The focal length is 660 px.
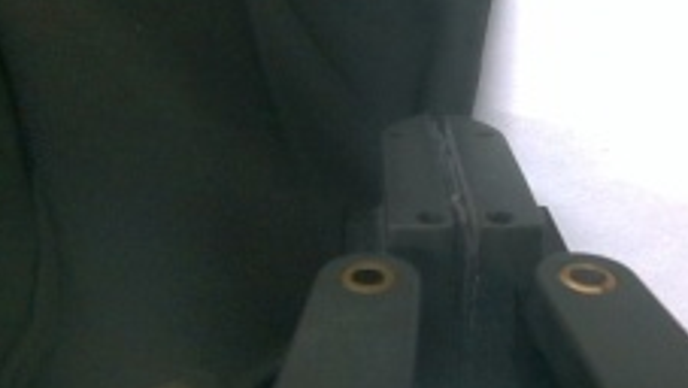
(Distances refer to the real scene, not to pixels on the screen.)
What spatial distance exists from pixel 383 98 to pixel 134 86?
0.059m

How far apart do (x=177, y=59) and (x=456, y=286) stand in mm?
96

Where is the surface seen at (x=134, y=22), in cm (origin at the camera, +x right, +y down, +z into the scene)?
(-5.0, -4.1, 15.7)

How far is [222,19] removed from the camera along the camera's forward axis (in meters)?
0.149

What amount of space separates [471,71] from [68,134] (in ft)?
0.288

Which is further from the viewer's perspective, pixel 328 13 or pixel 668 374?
pixel 328 13

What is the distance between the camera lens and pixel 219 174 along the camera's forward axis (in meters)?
0.133

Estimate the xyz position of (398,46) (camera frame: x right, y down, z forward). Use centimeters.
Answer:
(1.1, -3.0, 13.0)

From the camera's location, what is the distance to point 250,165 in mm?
132

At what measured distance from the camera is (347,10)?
0.448 feet

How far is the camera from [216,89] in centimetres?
14.3

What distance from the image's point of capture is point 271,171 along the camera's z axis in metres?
0.130

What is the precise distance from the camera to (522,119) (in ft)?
0.391

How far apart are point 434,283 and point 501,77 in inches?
2.23

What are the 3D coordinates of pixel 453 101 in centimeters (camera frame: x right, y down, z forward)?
(2.0, -1.7, 12.0)

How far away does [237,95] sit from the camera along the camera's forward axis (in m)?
0.140

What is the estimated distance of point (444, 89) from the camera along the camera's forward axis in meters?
0.121

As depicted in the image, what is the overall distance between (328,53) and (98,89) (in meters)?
0.054

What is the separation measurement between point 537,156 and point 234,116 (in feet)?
0.205
